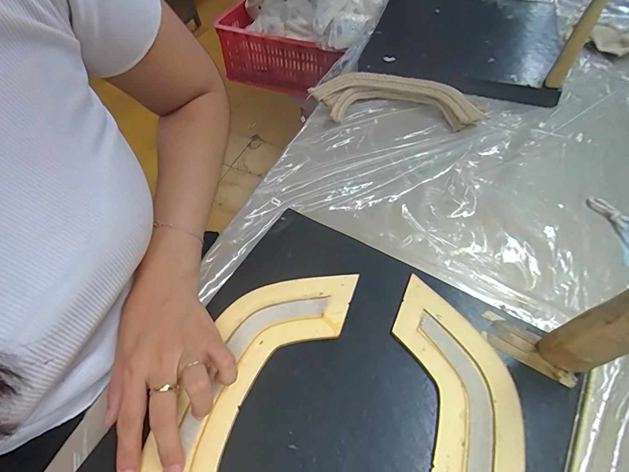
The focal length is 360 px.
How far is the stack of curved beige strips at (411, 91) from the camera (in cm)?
53.2
